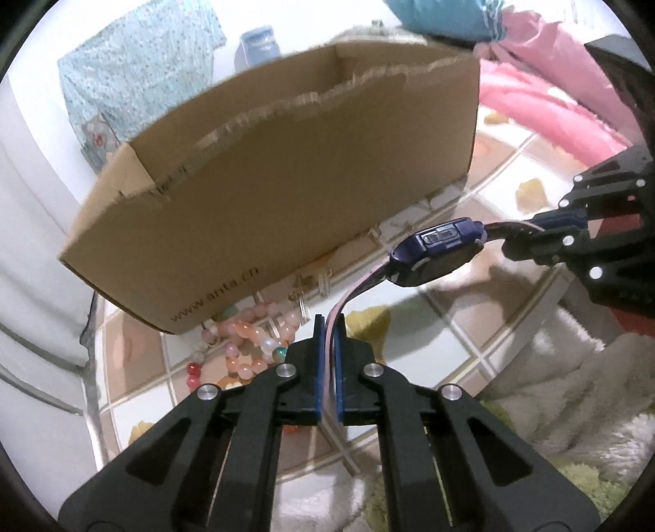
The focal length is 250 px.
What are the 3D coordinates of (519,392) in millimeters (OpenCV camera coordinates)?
(115, 80, 103)

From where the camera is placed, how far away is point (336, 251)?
0.18 meters

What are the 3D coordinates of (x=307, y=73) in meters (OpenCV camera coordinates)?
(-0.028, -0.237, 0.254)

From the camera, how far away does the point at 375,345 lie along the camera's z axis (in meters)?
0.14

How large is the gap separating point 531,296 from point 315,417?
157 mm

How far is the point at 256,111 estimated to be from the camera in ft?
0.86

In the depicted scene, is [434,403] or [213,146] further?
[213,146]

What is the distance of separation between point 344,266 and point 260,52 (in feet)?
6.15

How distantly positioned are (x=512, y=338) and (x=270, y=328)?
0.512ft

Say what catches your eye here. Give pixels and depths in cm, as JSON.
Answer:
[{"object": "cardboard box", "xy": [285, 196], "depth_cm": 12.9}, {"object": "tiled desk", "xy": [445, 327], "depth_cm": 13.5}]

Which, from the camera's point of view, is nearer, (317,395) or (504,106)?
(317,395)

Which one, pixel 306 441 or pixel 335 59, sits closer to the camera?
pixel 306 441

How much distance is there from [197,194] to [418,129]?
13.2 centimetres

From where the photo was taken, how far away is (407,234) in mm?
177

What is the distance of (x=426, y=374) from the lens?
12.3cm

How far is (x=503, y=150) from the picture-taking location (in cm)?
20.3

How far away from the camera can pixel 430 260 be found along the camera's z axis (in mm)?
102

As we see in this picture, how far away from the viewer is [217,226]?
0.12m
